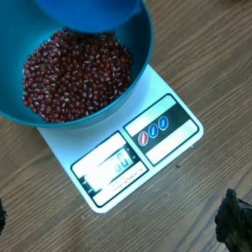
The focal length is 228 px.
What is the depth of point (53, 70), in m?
0.247
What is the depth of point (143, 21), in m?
0.213
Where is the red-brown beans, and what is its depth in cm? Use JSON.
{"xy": [76, 73], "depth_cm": 23.9}
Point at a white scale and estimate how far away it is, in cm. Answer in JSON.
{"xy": [128, 157], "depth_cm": 25.0}
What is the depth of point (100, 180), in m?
0.246
